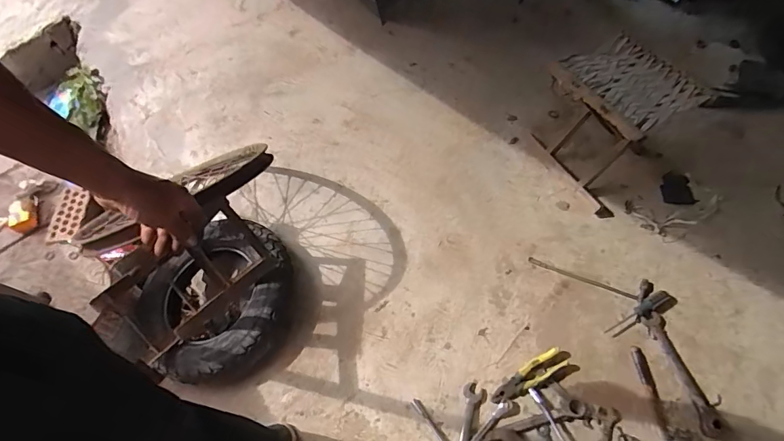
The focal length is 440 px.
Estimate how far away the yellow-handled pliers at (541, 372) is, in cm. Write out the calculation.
Edges: (491, 398), (571, 356)
Actual span parallel to the image plane ≈ 20.7 cm
Span in the image = √((571 - 491)² + (398 - 356)²) = 90 px
Depth = focal length × actual span / span in the image = 440 × 20.7 / 90 = 101.2 cm
